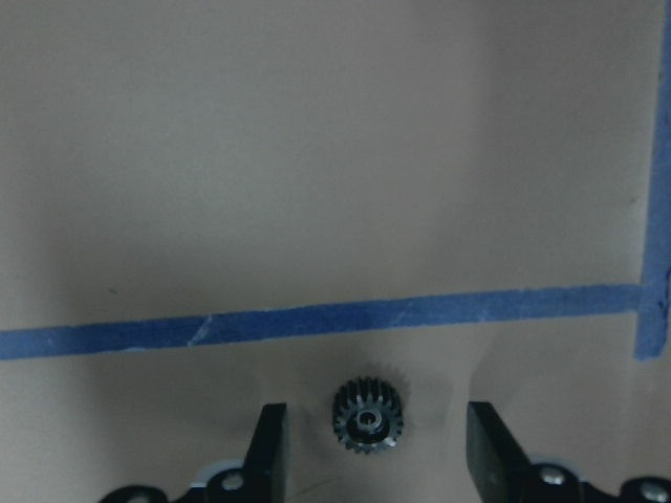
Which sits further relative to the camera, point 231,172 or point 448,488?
point 448,488

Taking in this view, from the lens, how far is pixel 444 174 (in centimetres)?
13.8

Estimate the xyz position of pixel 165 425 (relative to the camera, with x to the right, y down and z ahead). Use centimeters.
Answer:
(-5.7, 5.7, 16.1)

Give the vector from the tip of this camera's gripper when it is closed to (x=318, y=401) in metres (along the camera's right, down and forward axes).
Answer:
(-0.019, -0.009, -0.002)

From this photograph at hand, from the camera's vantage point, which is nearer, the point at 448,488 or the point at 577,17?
the point at 577,17

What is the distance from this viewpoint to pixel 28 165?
0.14m

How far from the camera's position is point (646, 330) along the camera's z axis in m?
0.15

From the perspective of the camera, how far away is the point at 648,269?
0.477 ft

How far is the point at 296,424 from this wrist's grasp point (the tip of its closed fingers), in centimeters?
2.6

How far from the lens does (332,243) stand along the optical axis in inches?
5.64

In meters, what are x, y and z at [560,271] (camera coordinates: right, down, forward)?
(0.067, 0.006, 0.146)

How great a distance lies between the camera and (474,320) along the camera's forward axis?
15.0 centimetres

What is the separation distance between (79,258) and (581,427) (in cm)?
16.8

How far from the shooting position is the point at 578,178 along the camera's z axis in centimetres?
13.8

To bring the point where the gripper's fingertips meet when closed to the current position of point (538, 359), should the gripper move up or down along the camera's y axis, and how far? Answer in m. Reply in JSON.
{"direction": "up", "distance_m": 0.024}

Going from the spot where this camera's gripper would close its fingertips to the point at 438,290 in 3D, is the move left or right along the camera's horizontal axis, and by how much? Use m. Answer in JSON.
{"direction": "right", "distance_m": 0.018}

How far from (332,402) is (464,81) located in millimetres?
105

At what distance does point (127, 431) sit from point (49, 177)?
85 millimetres

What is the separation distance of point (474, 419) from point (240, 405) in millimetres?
74

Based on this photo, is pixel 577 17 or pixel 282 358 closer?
pixel 577 17

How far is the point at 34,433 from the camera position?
0.530 feet

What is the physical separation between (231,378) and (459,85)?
111 millimetres

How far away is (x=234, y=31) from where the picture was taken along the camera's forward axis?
0.13 m

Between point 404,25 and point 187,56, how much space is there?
5.8cm

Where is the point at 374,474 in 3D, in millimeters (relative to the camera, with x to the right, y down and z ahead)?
(12, 75, 166)
